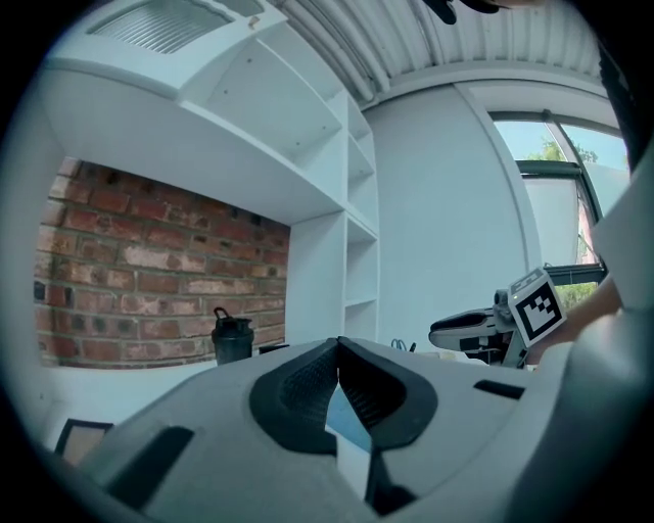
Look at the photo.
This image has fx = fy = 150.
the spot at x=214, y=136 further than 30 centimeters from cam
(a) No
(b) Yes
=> a
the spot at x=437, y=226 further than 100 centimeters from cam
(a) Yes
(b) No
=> b
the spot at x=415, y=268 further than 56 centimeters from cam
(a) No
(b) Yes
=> b
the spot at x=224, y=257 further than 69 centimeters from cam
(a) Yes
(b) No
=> b
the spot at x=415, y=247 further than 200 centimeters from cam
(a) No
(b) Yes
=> a
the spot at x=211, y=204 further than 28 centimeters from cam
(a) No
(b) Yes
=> b
